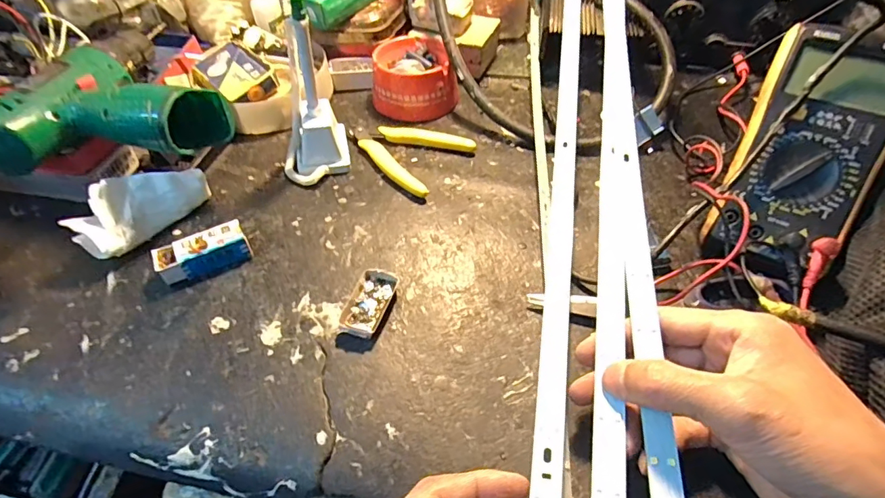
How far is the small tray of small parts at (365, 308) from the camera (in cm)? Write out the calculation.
Opposite edges: (385, 270), (351, 335)
Actual span: about 4.9 cm
Span in the image = sqrt((385 - 351)^2 + (335 - 270)^2) = 73 px
Focal length: about 470 px
Depth = focal length * actual span / span in the image = 470 * 4.9 / 73 = 31.5 cm
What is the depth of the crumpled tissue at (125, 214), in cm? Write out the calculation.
Opposite edges: (74, 243), (200, 169)
Actual span: about 10.9 cm
Span in the image = sqrt((200 - 74)^2 + (243 - 169)^2) = 146 px
Depth = focal length * actual span / span in the image = 470 * 10.9 / 146 = 35.1 cm
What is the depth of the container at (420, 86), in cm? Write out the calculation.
Opposite edges: (371, 89), (458, 89)
Actual span: about 8.7 cm
Span in the image = 458 - 371 = 87 px
Depth = focal length * actual span / span in the image = 470 * 8.7 / 87 = 47.0 cm
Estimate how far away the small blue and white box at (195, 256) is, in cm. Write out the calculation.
Opposite edges: (155, 271), (247, 237)
Actual span: about 7.0 cm
Span in the image = sqrt((247 - 155)^2 + (271 - 237)^2) = 98 px
Depth = focal length * actual span / span in the image = 470 * 7.0 / 98 = 33.6 cm
